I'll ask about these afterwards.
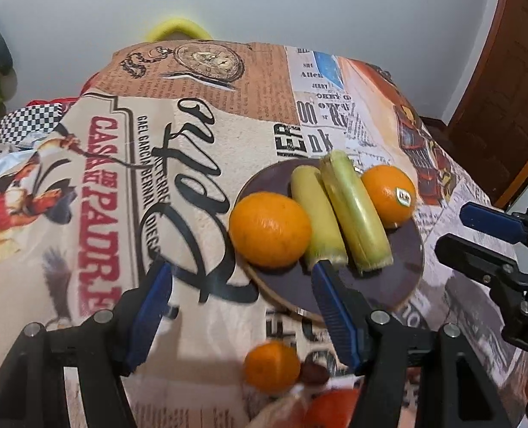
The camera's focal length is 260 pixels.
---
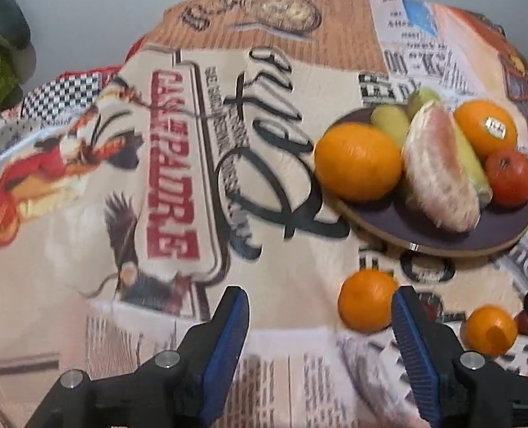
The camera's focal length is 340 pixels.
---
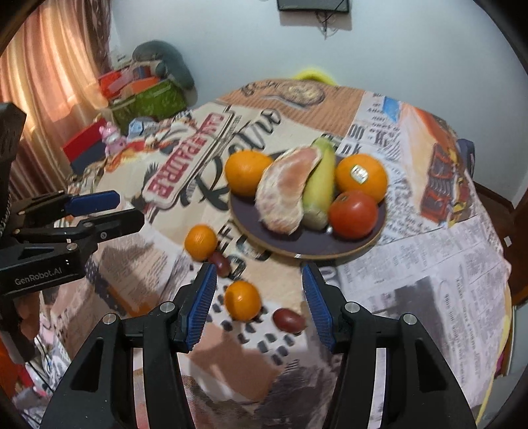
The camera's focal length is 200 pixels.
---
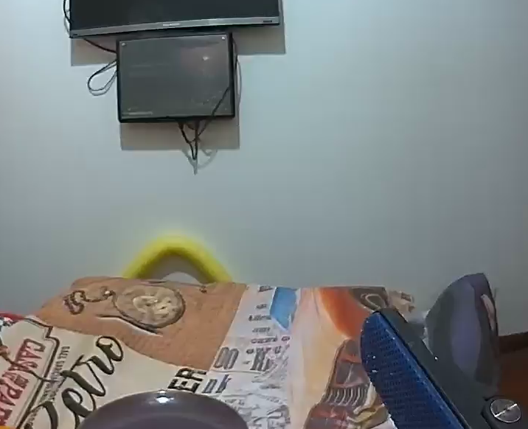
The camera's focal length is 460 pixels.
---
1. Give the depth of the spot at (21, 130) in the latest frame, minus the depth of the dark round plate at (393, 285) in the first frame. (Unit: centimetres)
128 cm.
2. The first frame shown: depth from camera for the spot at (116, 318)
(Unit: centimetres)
7 cm.
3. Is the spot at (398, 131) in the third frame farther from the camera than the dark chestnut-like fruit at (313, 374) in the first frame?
Yes.
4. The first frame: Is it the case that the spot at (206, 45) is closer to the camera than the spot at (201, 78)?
No.
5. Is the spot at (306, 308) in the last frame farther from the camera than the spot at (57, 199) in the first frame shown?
Yes.
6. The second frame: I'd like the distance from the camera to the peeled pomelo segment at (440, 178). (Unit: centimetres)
20 cm.
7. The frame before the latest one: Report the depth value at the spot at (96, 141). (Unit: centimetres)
70 cm.
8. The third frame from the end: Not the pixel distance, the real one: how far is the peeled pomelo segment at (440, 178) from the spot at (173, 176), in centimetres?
20 cm.
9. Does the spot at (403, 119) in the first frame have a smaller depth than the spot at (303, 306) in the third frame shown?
No.
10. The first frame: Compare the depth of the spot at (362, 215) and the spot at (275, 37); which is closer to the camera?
The spot at (362, 215).
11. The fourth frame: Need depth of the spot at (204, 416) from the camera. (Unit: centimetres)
52 cm.
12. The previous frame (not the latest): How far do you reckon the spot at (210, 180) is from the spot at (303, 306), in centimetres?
21 cm.
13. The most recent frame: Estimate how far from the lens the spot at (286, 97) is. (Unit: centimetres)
153 cm.
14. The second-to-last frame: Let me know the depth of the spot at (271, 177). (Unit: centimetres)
20 cm.
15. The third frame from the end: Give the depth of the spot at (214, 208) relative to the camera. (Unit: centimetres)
26 cm.
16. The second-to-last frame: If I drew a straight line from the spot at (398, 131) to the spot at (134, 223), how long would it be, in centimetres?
48 cm.
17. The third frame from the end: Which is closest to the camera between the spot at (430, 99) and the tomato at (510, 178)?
The tomato at (510, 178).
